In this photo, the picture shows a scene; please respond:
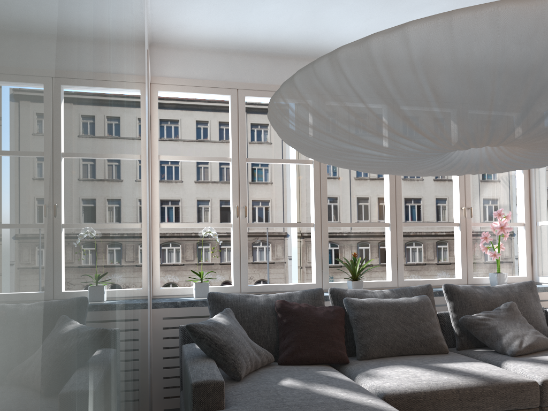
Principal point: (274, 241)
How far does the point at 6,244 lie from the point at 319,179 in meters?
3.79

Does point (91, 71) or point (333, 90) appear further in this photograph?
point (333, 90)

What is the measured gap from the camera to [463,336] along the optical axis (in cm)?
342

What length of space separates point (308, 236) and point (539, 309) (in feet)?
169

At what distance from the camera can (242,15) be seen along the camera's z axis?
327 cm

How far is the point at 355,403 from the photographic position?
7.12ft

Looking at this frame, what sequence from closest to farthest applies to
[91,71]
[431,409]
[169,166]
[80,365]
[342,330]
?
[80,365] < [91,71] < [431,409] < [342,330] < [169,166]

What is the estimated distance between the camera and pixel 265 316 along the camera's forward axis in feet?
10.3

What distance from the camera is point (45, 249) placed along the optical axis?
33 centimetres

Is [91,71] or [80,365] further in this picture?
[91,71]

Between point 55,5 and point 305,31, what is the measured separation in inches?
137

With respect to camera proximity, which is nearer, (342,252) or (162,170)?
(342,252)

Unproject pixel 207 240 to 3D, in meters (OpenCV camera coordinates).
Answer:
(-8.35, -0.13, 59.29)

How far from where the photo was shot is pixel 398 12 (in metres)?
3.28

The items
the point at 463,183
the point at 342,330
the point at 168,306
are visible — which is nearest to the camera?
the point at 342,330

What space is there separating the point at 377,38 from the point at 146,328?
6.04 ft

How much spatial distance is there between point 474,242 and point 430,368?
50506mm

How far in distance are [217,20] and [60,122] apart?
3297 mm

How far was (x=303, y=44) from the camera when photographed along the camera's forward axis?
3753 mm

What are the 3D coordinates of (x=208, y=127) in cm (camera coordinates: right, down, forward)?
(-822, -1422, 5933)

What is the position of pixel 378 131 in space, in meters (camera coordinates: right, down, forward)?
(0.30, -0.31, 1.36)

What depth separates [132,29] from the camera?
4.76 ft

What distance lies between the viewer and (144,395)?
2.05 meters
